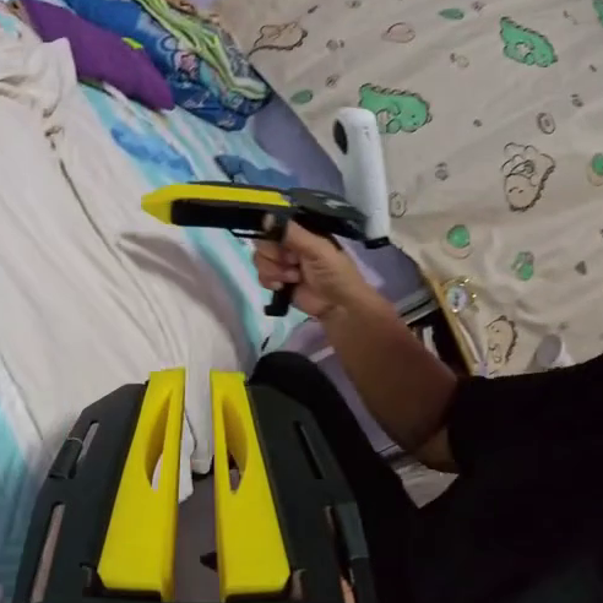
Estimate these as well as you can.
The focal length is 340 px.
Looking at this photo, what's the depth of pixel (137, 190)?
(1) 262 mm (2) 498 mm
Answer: 2
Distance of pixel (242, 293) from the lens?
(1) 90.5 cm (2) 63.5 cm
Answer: 2
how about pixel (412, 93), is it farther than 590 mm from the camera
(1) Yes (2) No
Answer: 1
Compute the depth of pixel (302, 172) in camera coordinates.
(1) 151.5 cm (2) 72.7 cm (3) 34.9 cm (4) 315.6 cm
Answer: 1
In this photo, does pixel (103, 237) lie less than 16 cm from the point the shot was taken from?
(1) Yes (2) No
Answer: 2
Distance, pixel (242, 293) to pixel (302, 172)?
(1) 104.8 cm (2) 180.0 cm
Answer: 1
